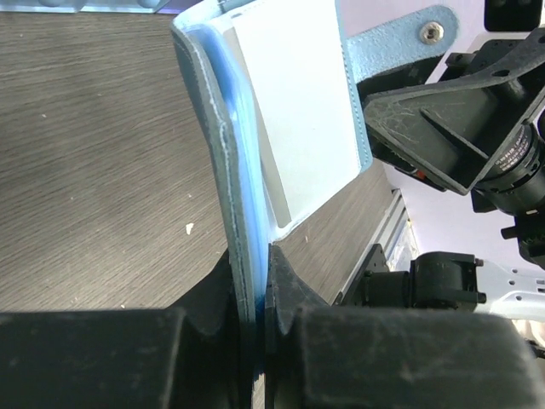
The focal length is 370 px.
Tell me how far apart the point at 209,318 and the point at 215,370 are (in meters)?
0.02

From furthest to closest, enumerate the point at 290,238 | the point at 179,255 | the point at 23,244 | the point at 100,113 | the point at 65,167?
1. the point at 290,238
2. the point at 179,255
3. the point at 100,113
4. the point at 65,167
5. the point at 23,244

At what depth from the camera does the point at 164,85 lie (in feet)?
1.00

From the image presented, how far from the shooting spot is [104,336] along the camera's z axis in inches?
1.25

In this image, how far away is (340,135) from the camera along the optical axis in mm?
165

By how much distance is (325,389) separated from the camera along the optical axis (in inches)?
1.26

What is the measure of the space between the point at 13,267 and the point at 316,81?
18.5 cm

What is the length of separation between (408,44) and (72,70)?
209mm

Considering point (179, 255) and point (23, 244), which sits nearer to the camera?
point (23, 244)

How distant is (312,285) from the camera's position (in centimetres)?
44.0

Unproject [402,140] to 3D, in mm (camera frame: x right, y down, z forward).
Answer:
(70, -35, 201)

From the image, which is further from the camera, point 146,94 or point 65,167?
point 146,94

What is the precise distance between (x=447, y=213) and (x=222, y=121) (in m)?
0.77

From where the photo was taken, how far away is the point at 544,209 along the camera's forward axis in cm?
30.0

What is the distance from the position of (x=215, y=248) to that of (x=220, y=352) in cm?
26.3

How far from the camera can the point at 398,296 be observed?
19.62 inches

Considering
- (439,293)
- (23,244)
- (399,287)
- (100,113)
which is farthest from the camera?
(399,287)

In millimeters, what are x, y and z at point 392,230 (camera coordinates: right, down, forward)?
(226, 49, 704)

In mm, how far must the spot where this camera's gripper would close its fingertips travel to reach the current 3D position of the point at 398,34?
130

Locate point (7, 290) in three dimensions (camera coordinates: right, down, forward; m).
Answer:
(-0.142, 0.046, 0.189)

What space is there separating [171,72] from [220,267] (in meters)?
0.25

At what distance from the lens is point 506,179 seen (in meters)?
0.26

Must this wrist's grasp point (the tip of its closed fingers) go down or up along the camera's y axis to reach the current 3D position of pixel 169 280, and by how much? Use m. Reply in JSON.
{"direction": "down", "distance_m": 0.039}

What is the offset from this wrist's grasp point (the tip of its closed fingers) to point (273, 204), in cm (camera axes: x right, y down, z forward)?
(0.9, -1.8, 0.6)

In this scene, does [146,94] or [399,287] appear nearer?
[146,94]

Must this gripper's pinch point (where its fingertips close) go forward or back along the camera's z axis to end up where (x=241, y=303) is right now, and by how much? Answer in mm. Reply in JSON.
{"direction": "back", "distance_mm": 63}

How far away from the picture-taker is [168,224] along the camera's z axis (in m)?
0.28
